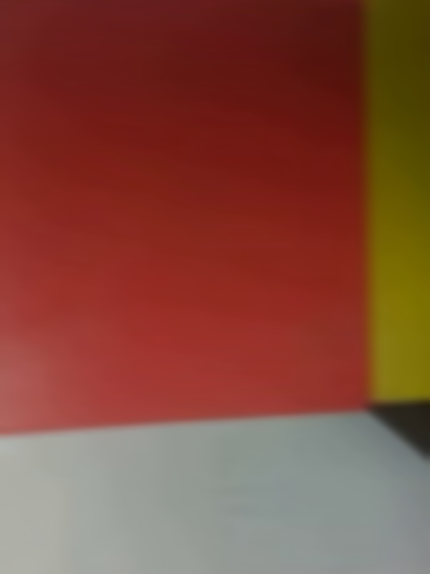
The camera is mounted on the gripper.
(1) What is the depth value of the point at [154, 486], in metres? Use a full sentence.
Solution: From the viewpoint of this photo, the point at [154, 486] is 0.113 m away.
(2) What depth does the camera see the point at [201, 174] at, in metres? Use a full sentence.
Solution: The point at [201, 174] lies at roughly 0.081 m from the camera.
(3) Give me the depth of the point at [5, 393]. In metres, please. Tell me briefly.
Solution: The point at [5, 393] sits 0.076 m from the camera.
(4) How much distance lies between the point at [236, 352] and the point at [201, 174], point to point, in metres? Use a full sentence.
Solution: Measured in 3D, the distance from the point at [236, 352] to the point at [201, 174] is 0.017 m.
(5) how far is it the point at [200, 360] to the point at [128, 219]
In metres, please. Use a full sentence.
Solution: The 3D distance between the point at [200, 360] and the point at [128, 219] comes to 0.015 m.
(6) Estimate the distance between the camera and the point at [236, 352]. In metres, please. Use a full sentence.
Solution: The point at [236, 352] appears at a camera distance of 0.083 m.
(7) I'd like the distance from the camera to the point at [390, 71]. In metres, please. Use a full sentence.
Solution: In this image, the depth of the point at [390, 71] is roughly 0.089 m.
